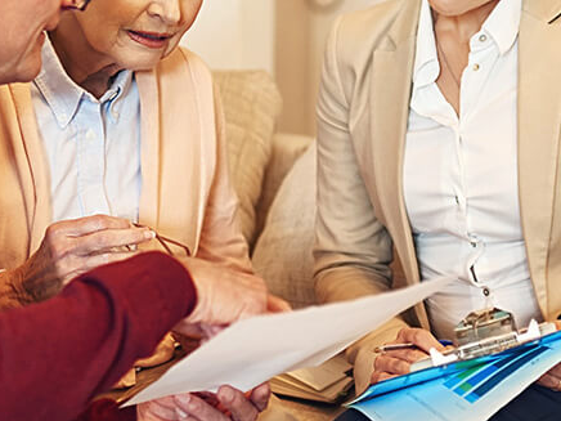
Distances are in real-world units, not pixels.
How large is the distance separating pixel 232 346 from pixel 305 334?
75 millimetres

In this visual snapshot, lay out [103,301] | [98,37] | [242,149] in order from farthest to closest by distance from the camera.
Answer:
[242,149] → [98,37] → [103,301]

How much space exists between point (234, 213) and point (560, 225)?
0.44m

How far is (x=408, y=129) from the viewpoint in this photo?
204cm

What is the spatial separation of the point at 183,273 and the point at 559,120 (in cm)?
81

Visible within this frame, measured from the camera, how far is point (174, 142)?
1.97m

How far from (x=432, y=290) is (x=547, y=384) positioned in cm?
50

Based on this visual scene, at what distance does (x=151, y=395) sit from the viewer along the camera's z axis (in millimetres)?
1450

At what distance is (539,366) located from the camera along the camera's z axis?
1.70 m

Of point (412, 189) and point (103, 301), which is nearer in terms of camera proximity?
point (103, 301)

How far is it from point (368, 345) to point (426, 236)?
18cm

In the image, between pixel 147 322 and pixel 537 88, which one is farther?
pixel 537 88

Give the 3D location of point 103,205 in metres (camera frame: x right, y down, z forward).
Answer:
(-0.22, -0.01, 1.93)

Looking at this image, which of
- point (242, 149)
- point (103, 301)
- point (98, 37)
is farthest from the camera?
point (242, 149)

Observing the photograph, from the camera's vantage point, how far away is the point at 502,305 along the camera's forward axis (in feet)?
6.66

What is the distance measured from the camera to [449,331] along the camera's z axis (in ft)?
6.79

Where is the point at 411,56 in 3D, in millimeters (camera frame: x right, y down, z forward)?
(178, -212, 2041)

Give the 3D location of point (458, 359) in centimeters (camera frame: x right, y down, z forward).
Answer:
(20, 17, 165)

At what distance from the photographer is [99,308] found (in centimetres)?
126

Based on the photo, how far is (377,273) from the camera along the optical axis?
7.09ft

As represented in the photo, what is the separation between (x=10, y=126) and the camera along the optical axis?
1883 mm

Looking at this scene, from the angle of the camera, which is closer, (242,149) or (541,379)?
(541,379)

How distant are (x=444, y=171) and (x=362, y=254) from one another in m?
0.20
